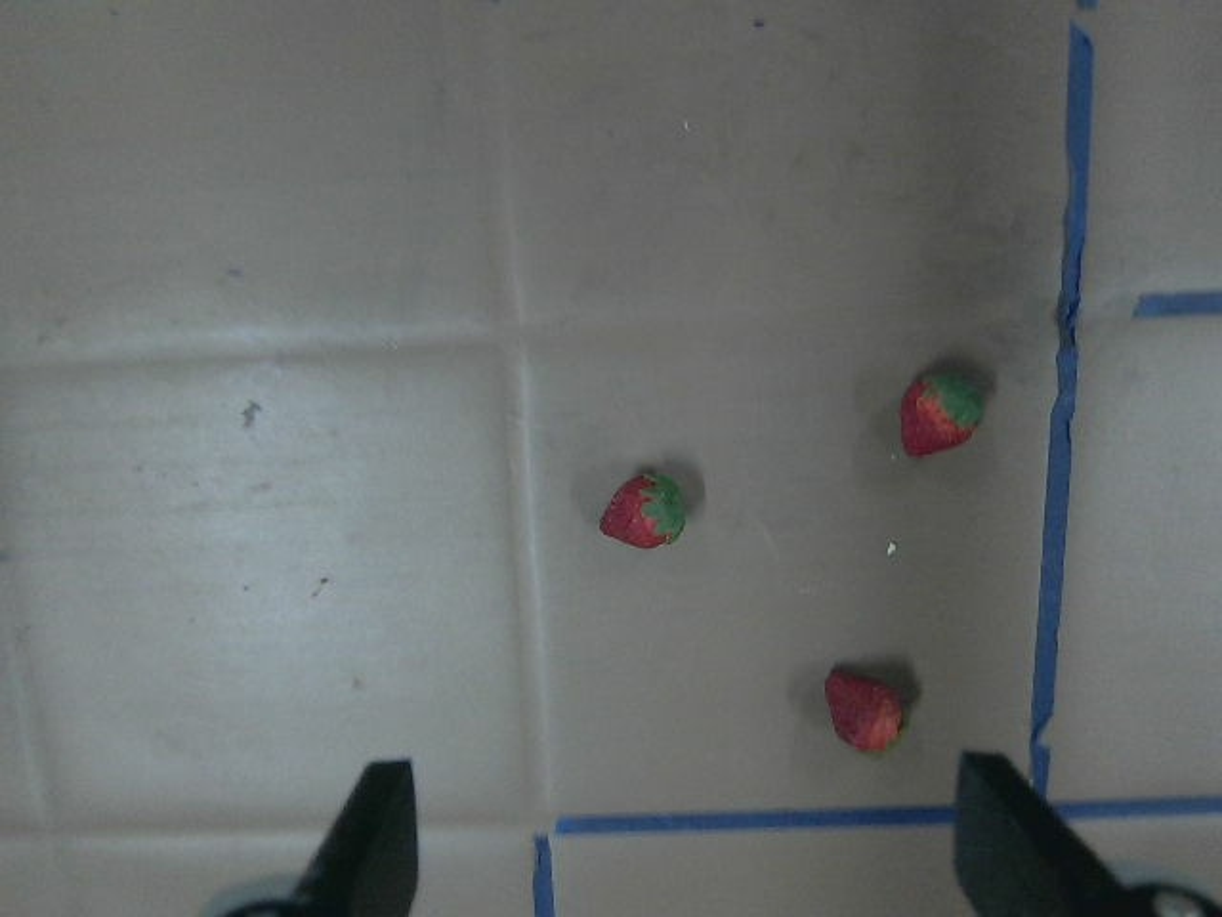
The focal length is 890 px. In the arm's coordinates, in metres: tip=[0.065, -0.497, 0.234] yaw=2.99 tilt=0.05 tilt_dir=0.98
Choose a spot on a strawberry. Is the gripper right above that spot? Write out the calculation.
Strawberry: pixel (642, 516)
Spot straight below the gripper: (658, 525)
Offset right in the picture ~ -0.007 m
Offset up in the picture ~ 0.004 m
Picture right, in the arm's axes = (cos(yaw), sin(yaw)) = (cos(2.99), sin(2.99)) = (-0.989, 0.151)
Picture up, in the arm's axes = (-sin(yaw), cos(yaw)) = (-0.151, -0.989)
Move = offset right * picture right + offset up * picture up = -0.007 * (-0.989, 0.151) + 0.004 * (-0.151, -0.989) = (0.006, -0.005) m
Goal = tip + move = (0.065, -0.497) + (0.006, -0.005) = (0.071, -0.502) m
Length of the move = sqrt(0.006**2 + (-0.005)**2) = 0.008 m
Lined up (within 0.02 m)? 0.008 < 0.02, so yes
